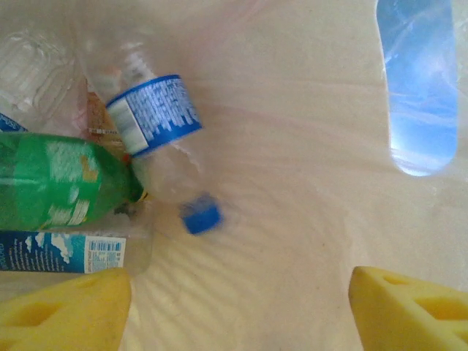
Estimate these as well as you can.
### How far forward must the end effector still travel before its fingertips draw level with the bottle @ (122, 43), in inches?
about 5.1 inches

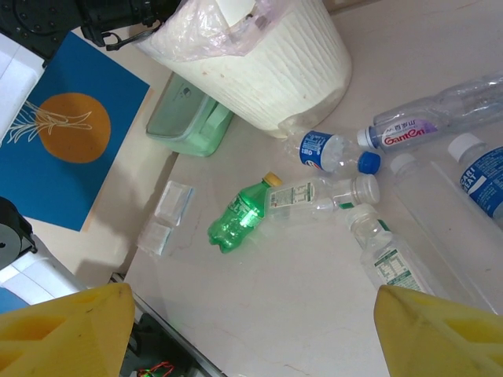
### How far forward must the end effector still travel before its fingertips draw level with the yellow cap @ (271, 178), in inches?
about 15.8 inches

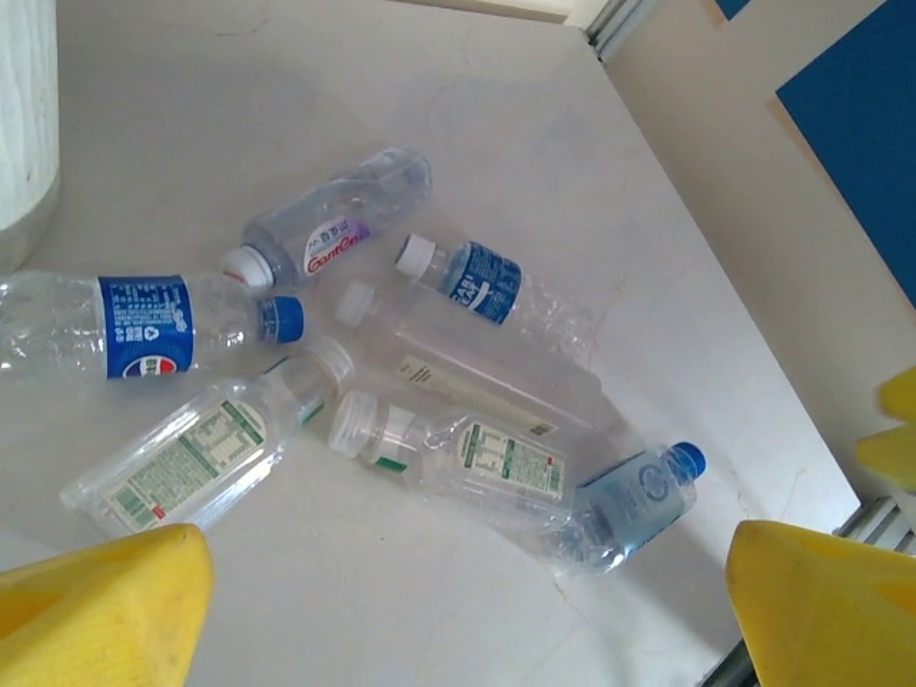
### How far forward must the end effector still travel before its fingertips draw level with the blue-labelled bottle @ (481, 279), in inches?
about 12.7 inches

